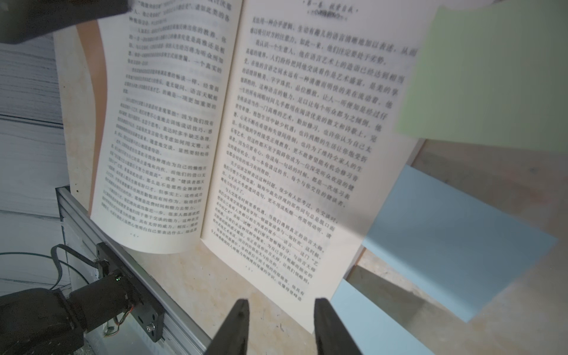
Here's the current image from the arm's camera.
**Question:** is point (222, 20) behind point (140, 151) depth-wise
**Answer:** No

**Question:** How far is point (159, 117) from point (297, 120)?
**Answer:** 107 millimetres

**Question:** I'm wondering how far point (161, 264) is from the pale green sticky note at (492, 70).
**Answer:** 366 millimetres

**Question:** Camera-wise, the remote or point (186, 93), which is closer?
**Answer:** I can't tell, because I don't see any remote.

